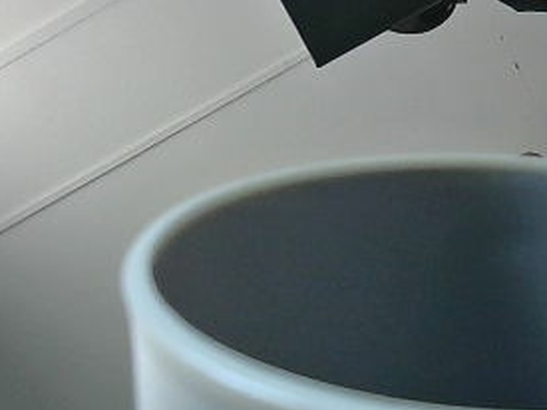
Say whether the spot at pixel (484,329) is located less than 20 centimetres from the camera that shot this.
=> yes
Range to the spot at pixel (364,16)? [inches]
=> about 28.6 inches
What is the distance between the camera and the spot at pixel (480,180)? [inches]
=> about 5.6 inches
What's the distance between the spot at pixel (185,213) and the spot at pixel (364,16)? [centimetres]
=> about 62.0 centimetres
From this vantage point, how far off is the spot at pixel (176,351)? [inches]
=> about 3.9 inches
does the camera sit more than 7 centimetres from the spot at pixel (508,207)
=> yes
